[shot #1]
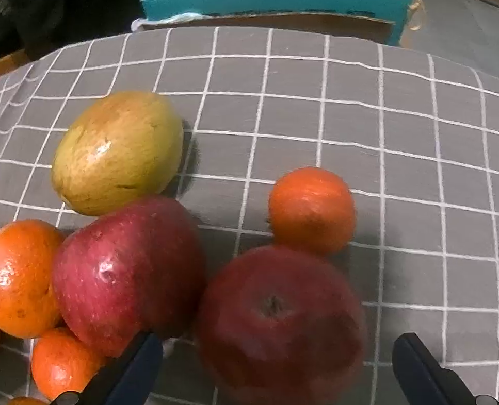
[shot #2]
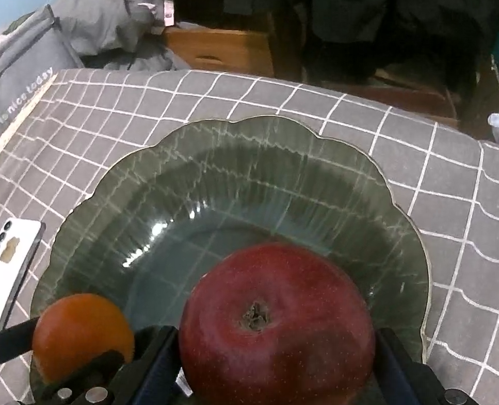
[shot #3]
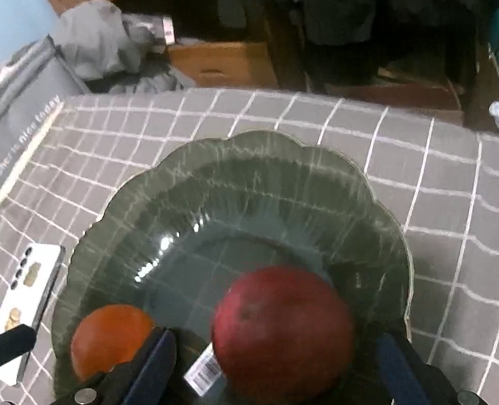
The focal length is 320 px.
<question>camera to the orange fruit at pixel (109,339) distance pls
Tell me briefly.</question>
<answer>Approximately 16.5 centimeters.</answer>
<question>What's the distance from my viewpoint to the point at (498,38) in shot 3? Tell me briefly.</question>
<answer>31.0 centimeters.</answer>
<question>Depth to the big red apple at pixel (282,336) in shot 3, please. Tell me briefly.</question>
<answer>12.2 centimeters from the camera.</answer>
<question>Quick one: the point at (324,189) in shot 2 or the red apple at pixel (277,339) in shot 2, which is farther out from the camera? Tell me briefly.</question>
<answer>The point at (324,189) in shot 2 is the more distant one.</answer>
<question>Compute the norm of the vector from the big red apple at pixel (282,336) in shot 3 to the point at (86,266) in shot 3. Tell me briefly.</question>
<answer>Close to 16.9 centimeters.</answer>
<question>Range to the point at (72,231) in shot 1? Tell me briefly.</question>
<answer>Around 18.2 centimeters.</answer>
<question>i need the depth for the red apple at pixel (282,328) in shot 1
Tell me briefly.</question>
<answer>The red apple at pixel (282,328) in shot 1 sits about 9.7 centimeters away.</answer>
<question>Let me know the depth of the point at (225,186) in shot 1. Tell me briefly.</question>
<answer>The point at (225,186) in shot 1 sits about 19.0 centimeters away.</answer>
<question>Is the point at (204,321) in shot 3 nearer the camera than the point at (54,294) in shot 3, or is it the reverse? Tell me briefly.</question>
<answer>The point at (204,321) in shot 3 sits closer.</answer>
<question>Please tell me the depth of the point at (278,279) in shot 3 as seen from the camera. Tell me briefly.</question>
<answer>14.0 centimeters from the camera.</answer>
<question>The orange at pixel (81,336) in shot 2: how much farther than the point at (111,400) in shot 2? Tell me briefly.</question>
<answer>7.5 centimeters more distance.</answer>
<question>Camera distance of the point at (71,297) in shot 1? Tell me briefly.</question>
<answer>About 10.4 centimeters from the camera.</answer>
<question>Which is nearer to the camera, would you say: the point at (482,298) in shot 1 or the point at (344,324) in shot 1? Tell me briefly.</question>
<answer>The point at (344,324) in shot 1.</answer>
